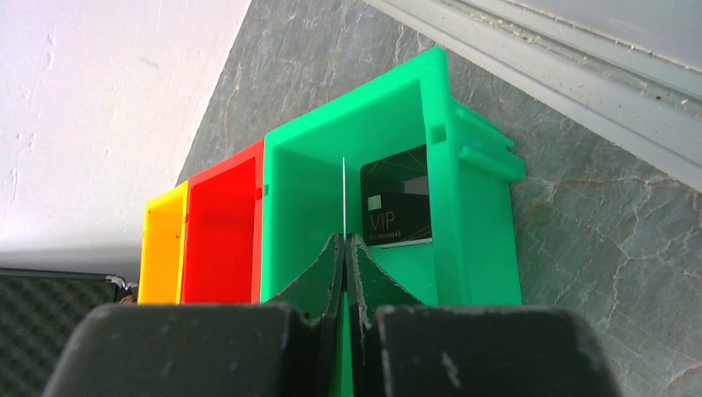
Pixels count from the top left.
Prompt: Checking: how far is the black VIP card from my camera right now? Reply in plain English.
Response: Looking through the camera, the black VIP card is about 8.4 inches away.

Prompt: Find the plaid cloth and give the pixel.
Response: I can't see the plaid cloth here.

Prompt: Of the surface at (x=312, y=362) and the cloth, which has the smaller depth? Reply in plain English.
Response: I don't see any cloth in this image.

Prompt: So how far away from us is the surface at (x=238, y=290) in this picture? Reply in plain English.
Response: The surface at (x=238, y=290) lies at roughly 12.0 inches from the camera.

